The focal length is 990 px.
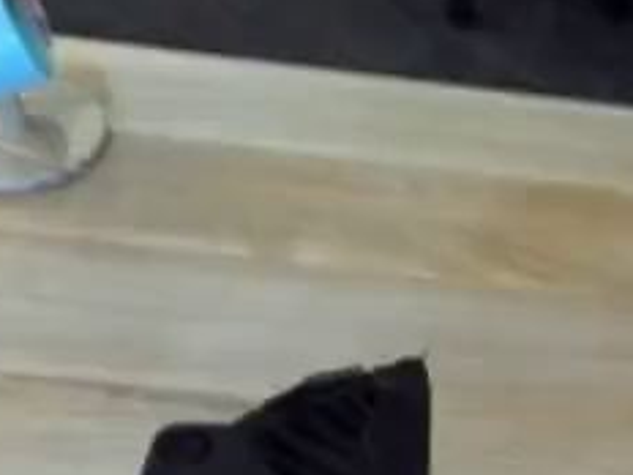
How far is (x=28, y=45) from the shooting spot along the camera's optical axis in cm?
51.4

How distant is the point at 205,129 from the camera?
2.049 feet

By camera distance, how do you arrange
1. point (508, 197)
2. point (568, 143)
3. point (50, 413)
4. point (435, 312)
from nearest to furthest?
point (50, 413) → point (435, 312) → point (508, 197) → point (568, 143)

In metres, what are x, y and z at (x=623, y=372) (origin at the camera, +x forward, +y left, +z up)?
(0.501, -0.160, -0.070)

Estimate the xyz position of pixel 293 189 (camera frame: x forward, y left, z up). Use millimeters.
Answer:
(589, 12, 27)

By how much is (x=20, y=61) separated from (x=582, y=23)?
206.1cm

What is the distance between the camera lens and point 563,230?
0.574m

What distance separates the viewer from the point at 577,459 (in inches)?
18.18

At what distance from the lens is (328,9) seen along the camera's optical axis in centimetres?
235.4

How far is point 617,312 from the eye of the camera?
1.738 ft

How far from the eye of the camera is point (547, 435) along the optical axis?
0.471 meters

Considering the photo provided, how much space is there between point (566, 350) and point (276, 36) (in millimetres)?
1837

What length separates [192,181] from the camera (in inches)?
23.20

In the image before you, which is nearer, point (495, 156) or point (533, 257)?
point (533, 257)

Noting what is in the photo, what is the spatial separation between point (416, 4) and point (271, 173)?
188.2 cm

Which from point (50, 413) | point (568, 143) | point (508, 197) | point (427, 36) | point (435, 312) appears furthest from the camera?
point (427, 36)

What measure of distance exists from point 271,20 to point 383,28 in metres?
0.253

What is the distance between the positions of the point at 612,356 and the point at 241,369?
19.3 cm

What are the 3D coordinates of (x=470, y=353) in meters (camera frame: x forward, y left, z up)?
(0.506, -0.080, -0.060)

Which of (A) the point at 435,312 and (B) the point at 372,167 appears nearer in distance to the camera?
(A) the point at 435,312

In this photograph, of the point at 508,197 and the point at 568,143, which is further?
the point at 568,143

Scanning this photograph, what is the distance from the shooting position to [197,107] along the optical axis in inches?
25.16

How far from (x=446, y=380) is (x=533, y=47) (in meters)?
1.912
